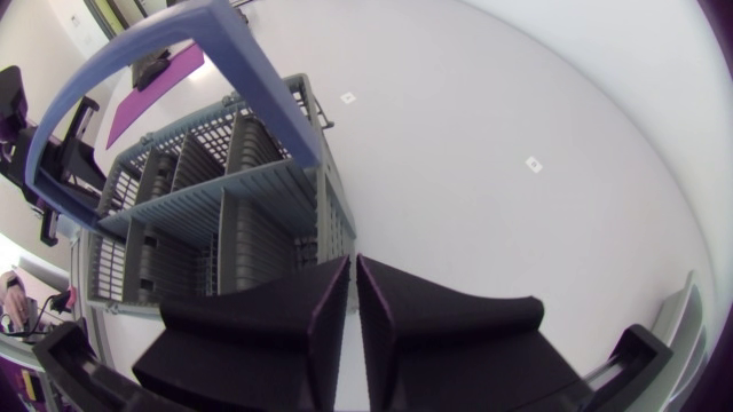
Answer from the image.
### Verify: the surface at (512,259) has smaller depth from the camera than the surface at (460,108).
yep

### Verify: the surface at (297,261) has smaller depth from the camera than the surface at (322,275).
nope

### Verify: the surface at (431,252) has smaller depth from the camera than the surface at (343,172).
yep

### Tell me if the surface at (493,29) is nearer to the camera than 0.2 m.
nope

